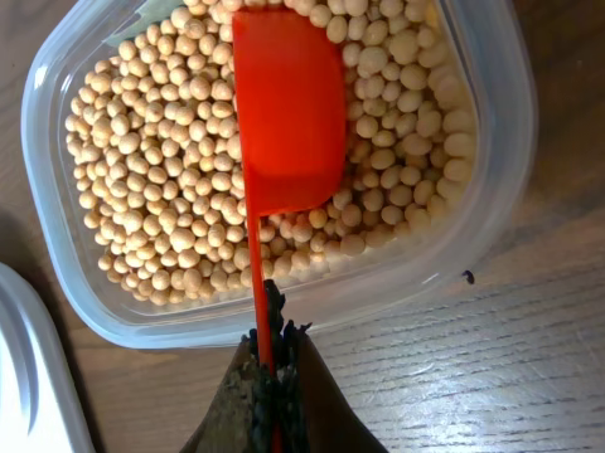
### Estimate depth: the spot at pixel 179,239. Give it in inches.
5.4in

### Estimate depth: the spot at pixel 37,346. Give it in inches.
10.0in

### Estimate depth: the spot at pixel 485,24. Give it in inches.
3.3in

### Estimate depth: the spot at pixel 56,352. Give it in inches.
10.3in

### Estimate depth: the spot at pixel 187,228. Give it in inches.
5.4in

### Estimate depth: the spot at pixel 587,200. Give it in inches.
5.5in

